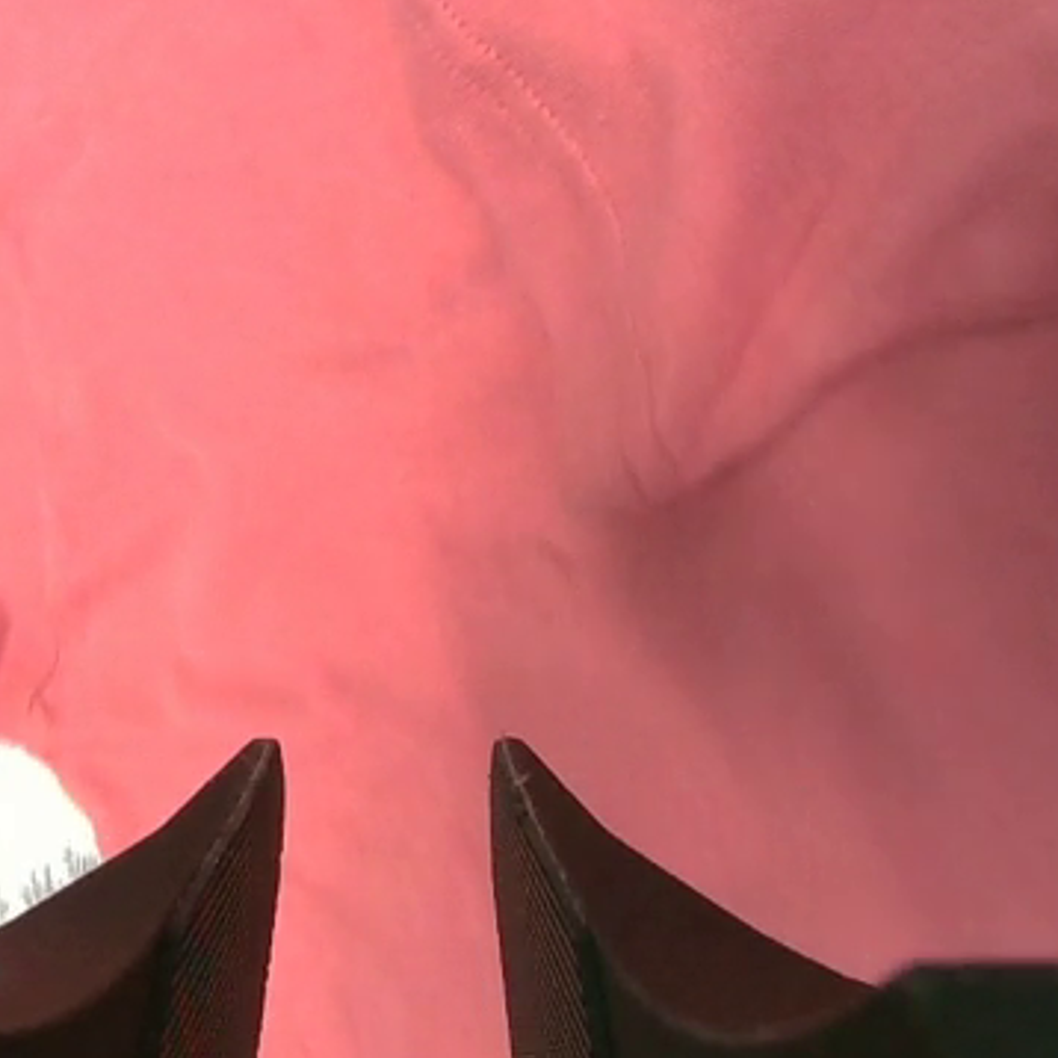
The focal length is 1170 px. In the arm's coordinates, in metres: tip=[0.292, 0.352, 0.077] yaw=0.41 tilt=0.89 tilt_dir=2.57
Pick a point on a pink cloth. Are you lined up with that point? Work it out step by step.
Pink cloth: pixel (731, 350)
Spot straight below the gripper: (599, 673)
Error right in the image ~ 0.021 m
Error up in the image ~ 0.054 m
Image right, in the arm's axes = (cos(yaw), sin(yaw)) = (cos(0.41), sin(0.41)) = (0.917, 0.399)
Image up, in the arm's axes = (-sin(yaw), cos(yaw)) = (-0.399, 0.917)
Move = error right * image right + error up * image up = 0.021 * (0.917, 0.399) + 0.054 * (-0.399, 0.917) = (-0.002, 0.058) m
Target = tip + move = (0.292, 0.352) + (-0.002, 0.058) = (0.290, 0.410) m
Length of the move = sqrt((-0.002)**2 + 0.058**2) = 0.058 m
Lined up (within 0.02 m)? 0.058 >= 0.02, so no
